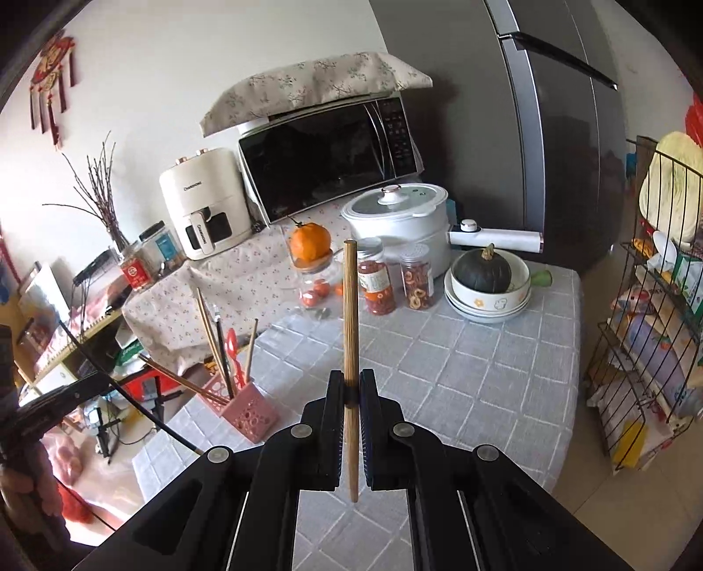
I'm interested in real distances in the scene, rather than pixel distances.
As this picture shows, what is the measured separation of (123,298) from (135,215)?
0.335 metres

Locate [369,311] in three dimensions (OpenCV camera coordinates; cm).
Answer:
(3.3, 0.4, 55.5)

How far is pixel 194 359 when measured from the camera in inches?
30.52

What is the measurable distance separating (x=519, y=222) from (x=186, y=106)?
1156 mm

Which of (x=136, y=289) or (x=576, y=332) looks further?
(x=136, y=289)

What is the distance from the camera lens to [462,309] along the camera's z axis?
0.450 m

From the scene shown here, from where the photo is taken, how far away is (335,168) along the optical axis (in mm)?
640

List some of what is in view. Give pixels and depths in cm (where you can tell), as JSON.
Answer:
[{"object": "wire rack", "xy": [650, 351]}, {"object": "wooden chopstick", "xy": [350, 316], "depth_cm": 11.9}]

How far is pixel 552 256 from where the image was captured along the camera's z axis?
62.2 centimetres

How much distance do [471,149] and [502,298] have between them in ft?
1.752

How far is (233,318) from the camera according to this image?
764 millimetres

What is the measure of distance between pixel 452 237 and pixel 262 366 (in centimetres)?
46.9

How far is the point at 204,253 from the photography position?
0.622 metres

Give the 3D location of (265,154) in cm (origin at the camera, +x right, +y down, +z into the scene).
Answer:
(-21.2, -37.3, 55.1)

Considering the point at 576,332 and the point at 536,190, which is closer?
the point at 576,332

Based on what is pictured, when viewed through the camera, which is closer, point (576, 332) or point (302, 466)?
point (302, 466)

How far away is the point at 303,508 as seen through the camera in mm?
281

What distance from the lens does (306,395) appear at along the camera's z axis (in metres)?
0.433
